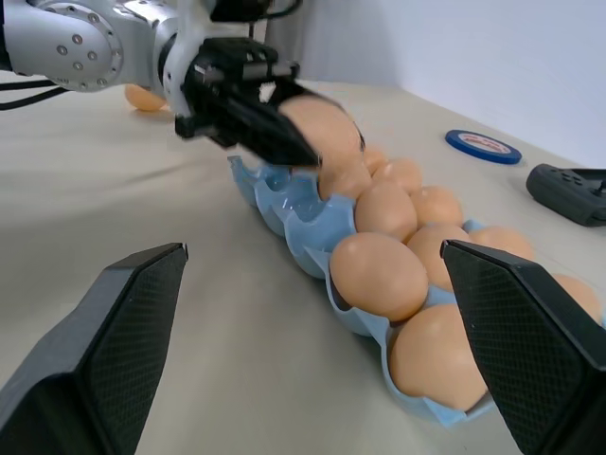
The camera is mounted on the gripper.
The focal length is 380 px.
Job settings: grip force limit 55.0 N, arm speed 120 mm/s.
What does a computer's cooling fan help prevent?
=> Overheating of its components
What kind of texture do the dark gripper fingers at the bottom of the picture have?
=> They have a fine, ridged or grid-like texture on their inner surfaces.
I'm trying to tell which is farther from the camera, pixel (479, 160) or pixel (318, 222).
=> Pixel (479, 160).
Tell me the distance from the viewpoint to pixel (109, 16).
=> 225 mm.
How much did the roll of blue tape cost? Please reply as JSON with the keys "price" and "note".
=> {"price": null, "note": "The photo can't show what it cost."}
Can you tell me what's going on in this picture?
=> A robot arm with a black gripper is holding an egg over a light blue carton partly filled with tan eggs on a pale table, while another gripper's dark fingers frame the view.
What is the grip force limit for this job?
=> The grip force limit is 55.0 N.
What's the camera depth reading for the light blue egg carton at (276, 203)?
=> 250 mm.
